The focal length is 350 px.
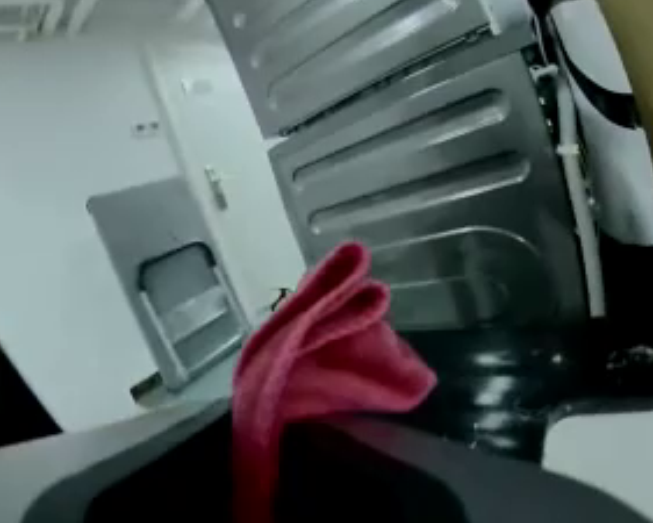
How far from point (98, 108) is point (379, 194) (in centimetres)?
196.4

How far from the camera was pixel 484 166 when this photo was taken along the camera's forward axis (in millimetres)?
515

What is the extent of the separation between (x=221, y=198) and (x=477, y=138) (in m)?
2.08

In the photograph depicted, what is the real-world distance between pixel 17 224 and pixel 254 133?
186.0 centimetres

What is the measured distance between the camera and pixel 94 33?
1.67 meters

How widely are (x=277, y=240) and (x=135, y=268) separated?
49.88 inches

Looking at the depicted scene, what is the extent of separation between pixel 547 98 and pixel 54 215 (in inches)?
78.96

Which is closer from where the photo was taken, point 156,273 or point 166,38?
point 156,273

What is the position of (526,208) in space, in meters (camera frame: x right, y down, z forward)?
(0.304, -0.076, 0.509)

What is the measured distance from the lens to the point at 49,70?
4.781 feet

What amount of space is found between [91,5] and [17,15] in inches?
17.17

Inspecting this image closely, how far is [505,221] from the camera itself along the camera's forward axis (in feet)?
1.75

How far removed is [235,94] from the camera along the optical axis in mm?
2561

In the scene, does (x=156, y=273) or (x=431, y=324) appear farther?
(x=156, y=273)

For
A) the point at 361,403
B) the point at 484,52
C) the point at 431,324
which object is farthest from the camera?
the point at 431,324

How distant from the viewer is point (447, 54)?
0.47 metres

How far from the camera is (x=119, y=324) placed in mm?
1683

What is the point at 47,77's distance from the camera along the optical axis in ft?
4.75

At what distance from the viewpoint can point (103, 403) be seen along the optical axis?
154.0 cm

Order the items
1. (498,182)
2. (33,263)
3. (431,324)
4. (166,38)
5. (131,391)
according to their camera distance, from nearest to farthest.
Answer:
(498,182) → (431,324) → (33,263) → (131,391) → (166,38)

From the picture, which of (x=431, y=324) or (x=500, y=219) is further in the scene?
(x=431, y=324)

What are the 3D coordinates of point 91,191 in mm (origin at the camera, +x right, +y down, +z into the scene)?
(-1288, -380, 1643)

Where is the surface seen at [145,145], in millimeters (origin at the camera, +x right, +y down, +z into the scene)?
(-1120, -730, 1927)
